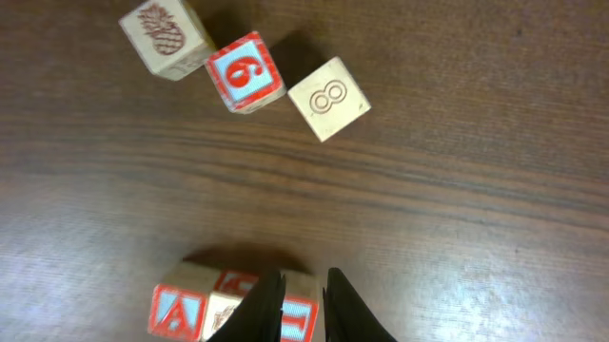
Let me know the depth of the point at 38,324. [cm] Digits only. 20.4
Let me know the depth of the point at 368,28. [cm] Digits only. 17.6
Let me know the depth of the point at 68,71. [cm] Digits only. 18.2
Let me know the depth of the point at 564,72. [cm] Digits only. 17.7
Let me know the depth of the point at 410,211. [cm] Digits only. 18.9
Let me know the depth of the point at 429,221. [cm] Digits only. 18.9
